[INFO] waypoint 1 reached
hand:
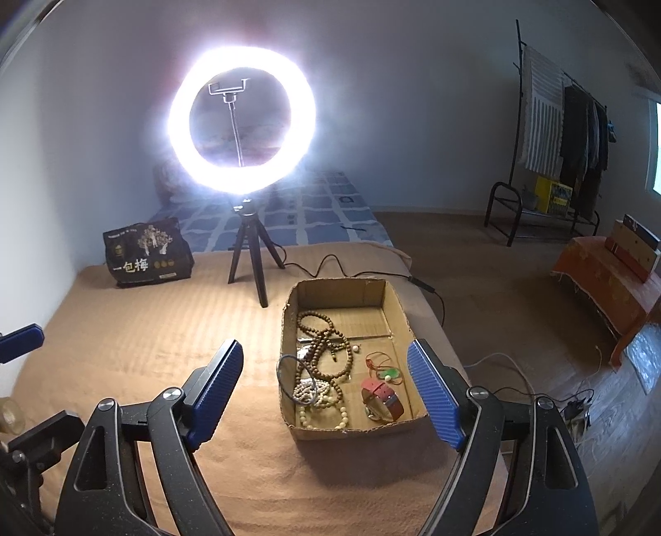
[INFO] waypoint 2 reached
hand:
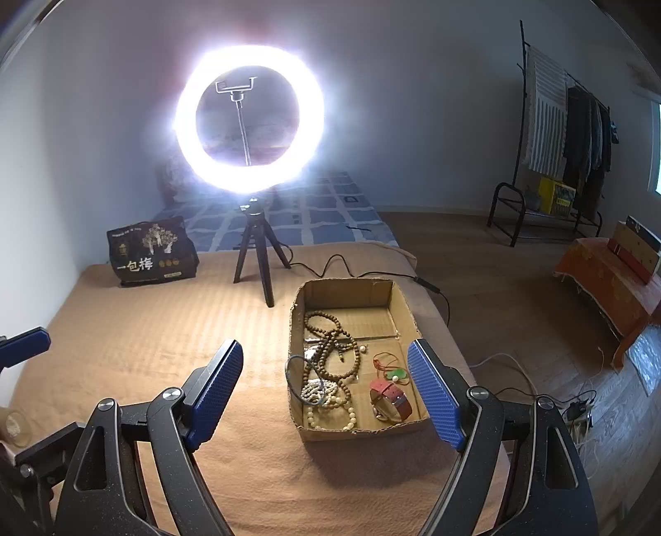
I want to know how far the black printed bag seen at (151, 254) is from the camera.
0.505 m
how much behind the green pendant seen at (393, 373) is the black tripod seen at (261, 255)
0.131 m
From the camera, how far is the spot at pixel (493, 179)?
1.623 m
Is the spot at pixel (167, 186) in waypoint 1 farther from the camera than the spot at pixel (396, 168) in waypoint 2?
no
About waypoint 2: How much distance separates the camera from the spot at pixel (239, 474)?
0.221 m
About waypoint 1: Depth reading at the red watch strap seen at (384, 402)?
0.250 m
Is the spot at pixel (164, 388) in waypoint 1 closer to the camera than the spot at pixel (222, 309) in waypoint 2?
yes
